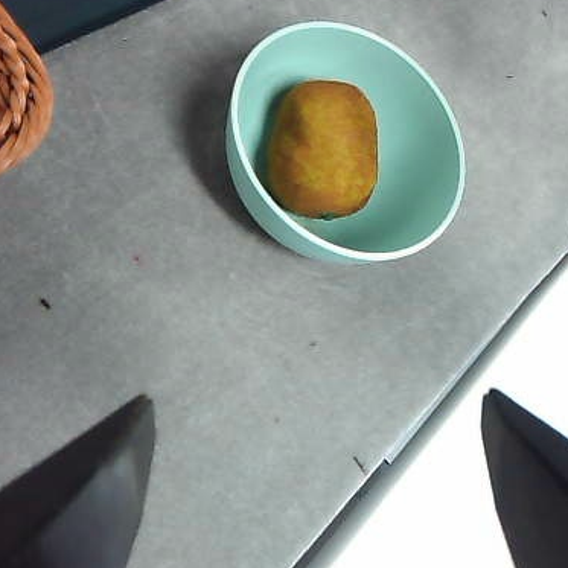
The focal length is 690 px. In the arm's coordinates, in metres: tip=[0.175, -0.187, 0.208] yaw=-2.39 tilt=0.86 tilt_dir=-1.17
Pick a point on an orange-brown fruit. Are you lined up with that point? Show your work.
Orange-brown fruit: at (323, 149)
Where the gripper would land if lowered vertically: (151, 501)
Error right in the image ≈ 0.056 m
Error up in the image ≈ 0.151 m
Image right, in the arm's axes = (cos(yaw), sin(yaw)) = (cos(-2.39), sin(-2.39)) = (-0.731, -0.683)
Image up, in the arm's axes = (-sin(yaw), cos(yaw)) = (0.683, -0.731)
Move = error right · image right + error up · image up = 0.056 · (-0.731, -0.683) + 0.151 · (0.683, -0.731) = (0.062, -0.149) m
Goal = tip + move = (0.175, -0.187) + (0.062, -0.149) = (0.237, -0.336) m
Distance to move = √(0.062² + (-0.149)²) = 0.161 m
Lined up (within 0.02 m)? 0.161 ≥ 0.02, so no
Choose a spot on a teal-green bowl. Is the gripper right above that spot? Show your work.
Teal-green bowl: at (419, 206)
Where the gripper would land if lowered vertically: (151, 501)
Error right in the image ≈ 0.112 m
Error up in the image ≈ 0.138 m
Image right, in the arm's axes = (cos(yaw), sin(yaw)) = (cos(-2.39), sin(-2.39)) = (-0.731, -0.683)
Image up, in the arm's axes = (-sin(yaw), cos(yaw)) = (0.683, -0.731)
Move = error right · image right + error up · image up = 0.112 · (-0.731, -0.683) + 0.138 · (0.683, -0.731) = (0.012, -0.177) m
Goal = tip + move = (0.175, -0.187) + (0.012, -0.177) = (0.187, -0.364) m
Distance to move = √(0.012² + (-0.177)²) = 0.177 m
Lined up (within 0.02 m)? 0.177 ≥ 0.02, so no
